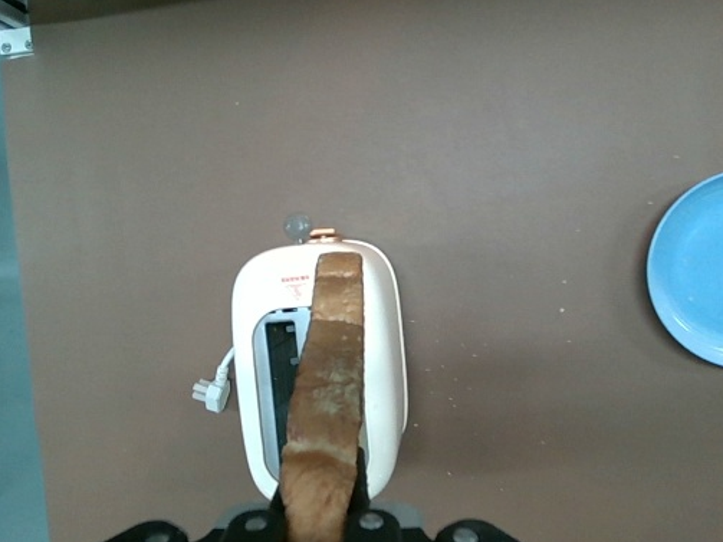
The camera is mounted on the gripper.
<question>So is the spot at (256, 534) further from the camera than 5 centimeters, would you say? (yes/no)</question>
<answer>yes</answer>
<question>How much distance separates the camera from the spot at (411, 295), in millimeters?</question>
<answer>606 millimeters</answer>
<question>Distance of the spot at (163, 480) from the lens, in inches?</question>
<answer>25.6 inches</answer>
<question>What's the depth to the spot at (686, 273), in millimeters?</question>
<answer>562 millimeters</answer>
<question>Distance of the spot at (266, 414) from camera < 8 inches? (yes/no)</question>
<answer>no</answer>
